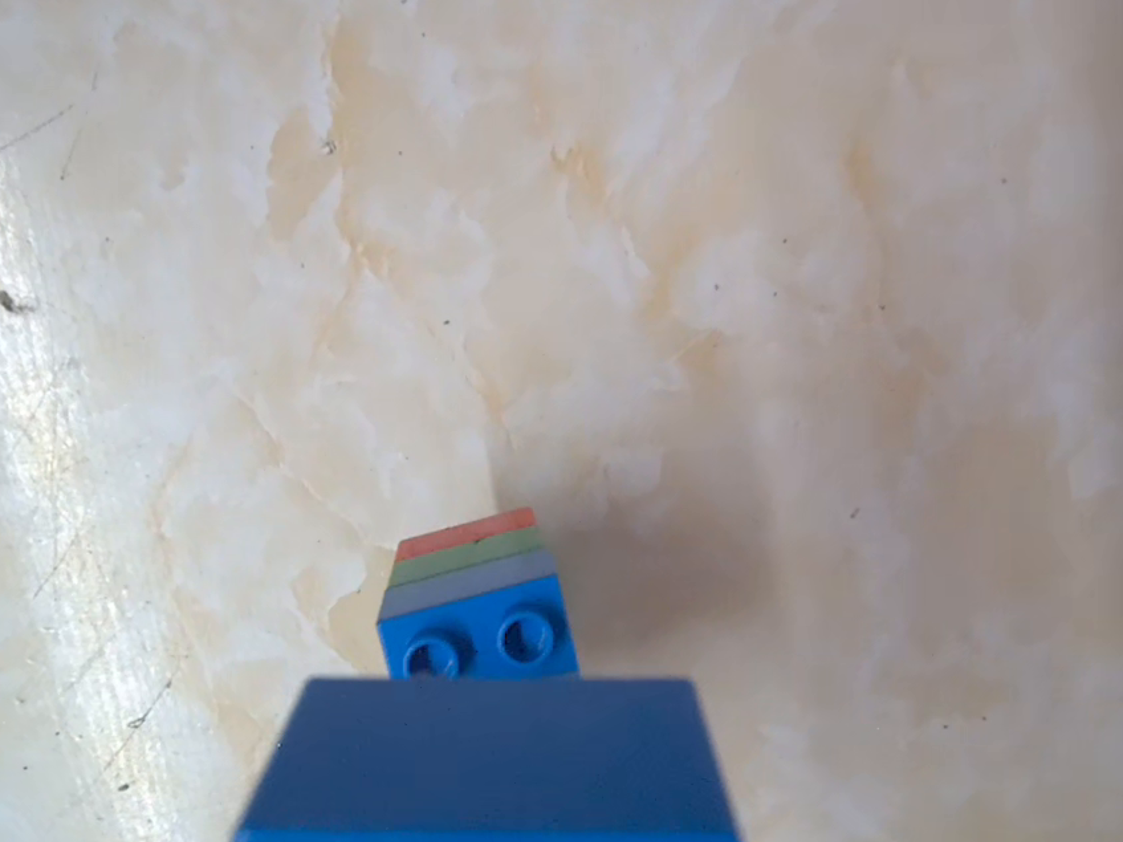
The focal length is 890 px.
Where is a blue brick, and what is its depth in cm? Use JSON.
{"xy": [493, 634], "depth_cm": 14.9}
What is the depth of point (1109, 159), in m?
0.23
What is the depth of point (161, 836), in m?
0.26
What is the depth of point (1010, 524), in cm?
25.1
